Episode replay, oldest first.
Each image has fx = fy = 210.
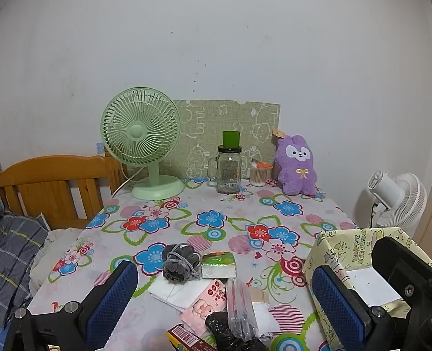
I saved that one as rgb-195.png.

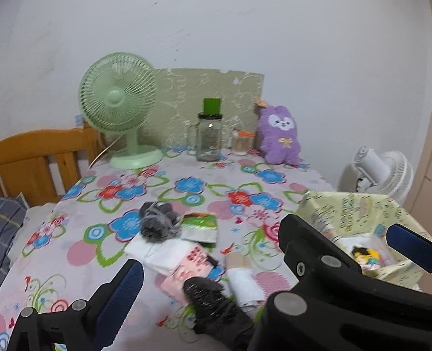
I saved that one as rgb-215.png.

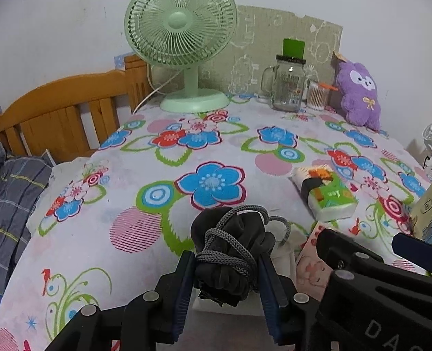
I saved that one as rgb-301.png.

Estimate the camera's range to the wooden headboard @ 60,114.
60.8 cm

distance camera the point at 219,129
38.6 cm

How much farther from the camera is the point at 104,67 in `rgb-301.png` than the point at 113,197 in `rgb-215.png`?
12.2 cm

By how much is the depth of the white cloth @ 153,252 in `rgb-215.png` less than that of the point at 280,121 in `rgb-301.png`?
16.2 cm

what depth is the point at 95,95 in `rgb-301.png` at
57.7 cm

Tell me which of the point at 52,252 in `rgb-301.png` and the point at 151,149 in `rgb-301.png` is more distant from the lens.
the point at 151,149 in `rgb-301.png`

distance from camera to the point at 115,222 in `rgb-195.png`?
47.8 cm

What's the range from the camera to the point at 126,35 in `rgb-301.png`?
32.7 cm

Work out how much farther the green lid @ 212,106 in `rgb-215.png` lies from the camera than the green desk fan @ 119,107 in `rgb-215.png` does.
12.2 cm

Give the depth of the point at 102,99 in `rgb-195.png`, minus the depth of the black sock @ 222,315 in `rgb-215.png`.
49.7 cm

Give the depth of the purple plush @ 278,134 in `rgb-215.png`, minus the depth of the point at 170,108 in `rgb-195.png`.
13.1 cm

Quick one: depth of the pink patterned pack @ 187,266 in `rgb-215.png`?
24.7 cm

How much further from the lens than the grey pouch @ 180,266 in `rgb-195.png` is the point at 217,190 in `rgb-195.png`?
38.1 cm

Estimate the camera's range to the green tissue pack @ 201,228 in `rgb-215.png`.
28.8 cm

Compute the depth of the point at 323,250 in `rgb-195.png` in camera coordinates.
25.1 cm

